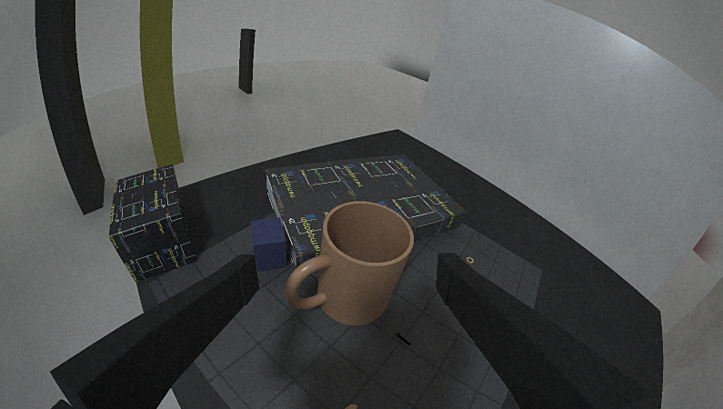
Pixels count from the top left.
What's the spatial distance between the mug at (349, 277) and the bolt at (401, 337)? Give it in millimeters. 92 mm.
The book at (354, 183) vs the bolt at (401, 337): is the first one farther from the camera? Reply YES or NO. YES.
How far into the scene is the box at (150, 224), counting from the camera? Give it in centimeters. 19.8 cm.
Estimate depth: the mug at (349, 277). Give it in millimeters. 195 mm.
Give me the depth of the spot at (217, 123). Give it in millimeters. 1945 mm.
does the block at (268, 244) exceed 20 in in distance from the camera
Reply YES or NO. NO.
